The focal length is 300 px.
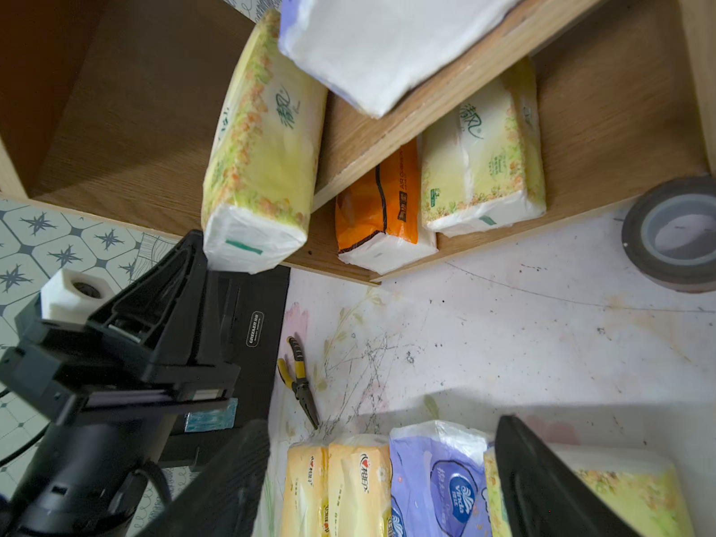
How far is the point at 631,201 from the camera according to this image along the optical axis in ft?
0.593

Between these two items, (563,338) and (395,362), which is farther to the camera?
(395,362)

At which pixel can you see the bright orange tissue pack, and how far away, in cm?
(380, 209), 28.3 cm

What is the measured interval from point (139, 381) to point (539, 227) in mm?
276

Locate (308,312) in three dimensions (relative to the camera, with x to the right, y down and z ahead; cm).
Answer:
(-8.4, 7.1, 53.9)

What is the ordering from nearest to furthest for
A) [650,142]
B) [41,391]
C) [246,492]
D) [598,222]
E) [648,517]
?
[246,492], [648,517], [41,391], [650,142], [598,222]

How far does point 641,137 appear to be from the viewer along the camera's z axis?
0.584 ft

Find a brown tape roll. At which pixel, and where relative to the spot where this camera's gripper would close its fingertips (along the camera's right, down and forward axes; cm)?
(695, 233), offset (19.4, -6.8, 6.9)

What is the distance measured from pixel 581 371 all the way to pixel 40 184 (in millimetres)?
392

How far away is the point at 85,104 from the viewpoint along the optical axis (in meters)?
0.245

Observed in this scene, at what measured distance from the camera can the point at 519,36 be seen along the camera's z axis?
0.095 metres

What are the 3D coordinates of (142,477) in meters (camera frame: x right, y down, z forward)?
(-0.120, 0.109, 0.180)

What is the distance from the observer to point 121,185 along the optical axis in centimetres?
24.9

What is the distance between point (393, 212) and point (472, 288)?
0.335 feet

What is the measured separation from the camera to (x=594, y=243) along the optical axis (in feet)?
0.676

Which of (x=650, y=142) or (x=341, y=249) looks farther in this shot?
(x=341, y=249)

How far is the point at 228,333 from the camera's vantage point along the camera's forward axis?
0.545 metres

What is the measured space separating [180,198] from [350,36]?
0.743 feet

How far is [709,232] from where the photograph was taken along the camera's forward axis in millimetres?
159
